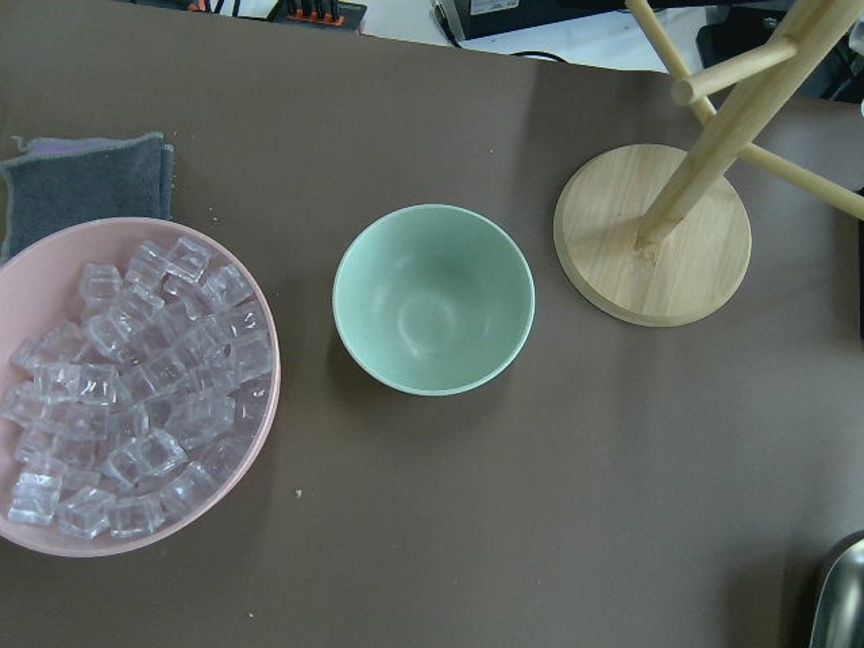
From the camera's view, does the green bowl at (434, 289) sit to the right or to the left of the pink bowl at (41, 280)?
right
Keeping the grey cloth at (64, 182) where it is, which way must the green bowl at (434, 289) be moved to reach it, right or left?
left
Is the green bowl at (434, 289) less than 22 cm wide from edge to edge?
Yes.
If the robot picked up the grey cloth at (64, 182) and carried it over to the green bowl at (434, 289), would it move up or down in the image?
down
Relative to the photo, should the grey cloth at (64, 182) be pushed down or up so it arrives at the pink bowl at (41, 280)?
down
